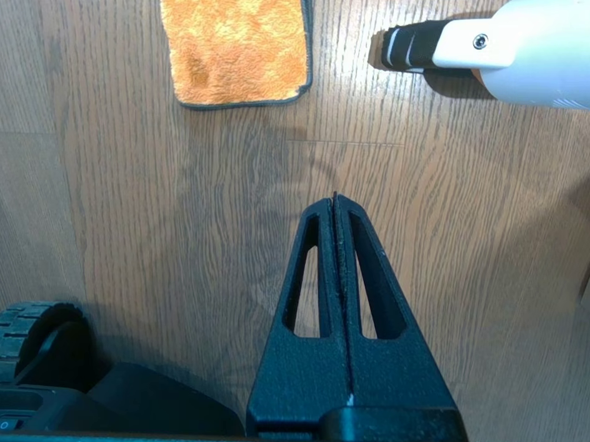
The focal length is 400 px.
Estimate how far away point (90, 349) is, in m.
0.53
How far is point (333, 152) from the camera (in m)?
0.43
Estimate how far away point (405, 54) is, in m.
0.32
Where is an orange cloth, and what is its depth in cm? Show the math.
Position in the image: (239, 45)
Opposite edges: (170, 53), (307, 50)
Size in pixels = √((307 − 170)² + (53 − 50)²) = 137 px
Real size ≈ 13.7 cm
Depth = focal length × real size / size in pixels = 400 × 13.7 / 137 = 40.0 cm
